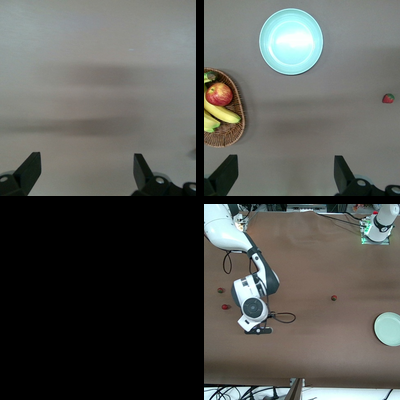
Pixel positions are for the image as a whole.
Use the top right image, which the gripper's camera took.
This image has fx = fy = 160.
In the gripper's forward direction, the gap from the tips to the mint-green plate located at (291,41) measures 0.37m.
